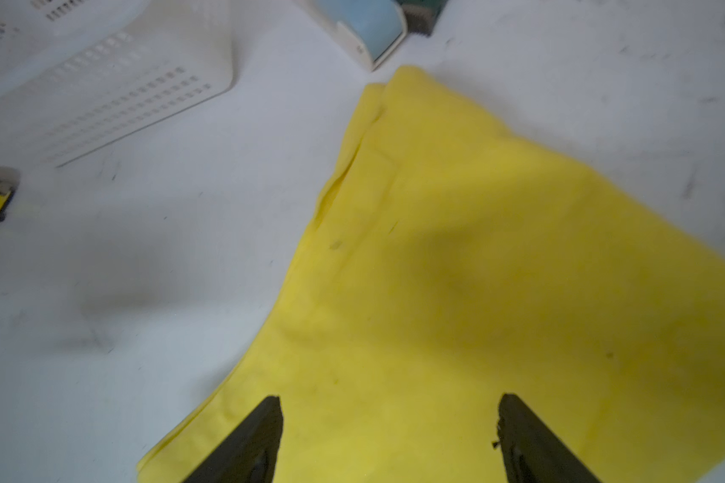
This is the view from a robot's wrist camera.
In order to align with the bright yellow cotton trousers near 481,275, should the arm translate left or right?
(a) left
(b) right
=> b
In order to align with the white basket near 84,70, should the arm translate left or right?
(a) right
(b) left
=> b
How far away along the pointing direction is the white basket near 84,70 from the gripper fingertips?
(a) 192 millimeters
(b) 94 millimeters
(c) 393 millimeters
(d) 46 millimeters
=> a
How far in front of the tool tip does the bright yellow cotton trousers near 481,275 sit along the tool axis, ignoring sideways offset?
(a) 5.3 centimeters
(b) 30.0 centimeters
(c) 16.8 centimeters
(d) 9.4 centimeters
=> d
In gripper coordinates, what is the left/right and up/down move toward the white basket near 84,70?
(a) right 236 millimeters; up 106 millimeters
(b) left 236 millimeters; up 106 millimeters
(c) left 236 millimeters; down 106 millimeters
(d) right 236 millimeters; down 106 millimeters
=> b
